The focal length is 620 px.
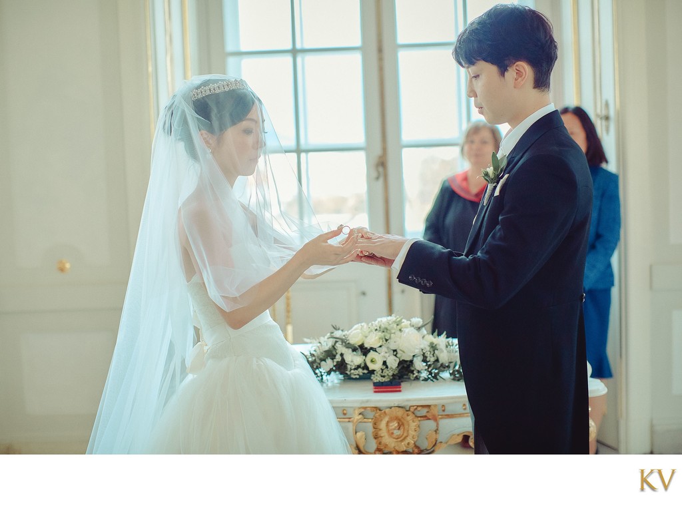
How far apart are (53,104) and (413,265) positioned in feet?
8.67

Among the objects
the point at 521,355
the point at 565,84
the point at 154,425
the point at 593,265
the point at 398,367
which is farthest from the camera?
the point at 565,84

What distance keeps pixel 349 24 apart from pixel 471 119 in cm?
94

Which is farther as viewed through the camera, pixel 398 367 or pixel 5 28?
pixel 5 28

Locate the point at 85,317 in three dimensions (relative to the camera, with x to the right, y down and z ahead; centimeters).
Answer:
(-140, 36, 339)

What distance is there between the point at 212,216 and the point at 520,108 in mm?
887

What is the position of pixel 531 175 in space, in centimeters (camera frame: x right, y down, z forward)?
(44, -18, 142)

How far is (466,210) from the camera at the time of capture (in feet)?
10.6

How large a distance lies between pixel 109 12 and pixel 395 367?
244 cm

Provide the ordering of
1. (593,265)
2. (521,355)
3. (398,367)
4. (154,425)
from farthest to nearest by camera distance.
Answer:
(593,265) → (398,367) → (154,425) → (521,355)

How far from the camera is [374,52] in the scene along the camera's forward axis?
3752 millimetres

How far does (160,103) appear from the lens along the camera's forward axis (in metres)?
3.33

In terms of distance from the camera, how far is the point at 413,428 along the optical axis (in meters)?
2.19

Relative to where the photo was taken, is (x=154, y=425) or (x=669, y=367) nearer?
(x=154, y=425)

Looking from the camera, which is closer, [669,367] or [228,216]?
[228,216]

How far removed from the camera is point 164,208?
187 centimetres

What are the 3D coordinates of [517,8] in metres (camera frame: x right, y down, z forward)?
(0.43, -0.60, 1.51)

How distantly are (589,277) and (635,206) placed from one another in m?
0.51

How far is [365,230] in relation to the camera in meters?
1.92

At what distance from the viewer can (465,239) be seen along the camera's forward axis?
10.6 feet

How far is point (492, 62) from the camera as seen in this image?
1526mm

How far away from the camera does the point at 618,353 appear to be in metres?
3.36

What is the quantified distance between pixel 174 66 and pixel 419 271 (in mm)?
2477
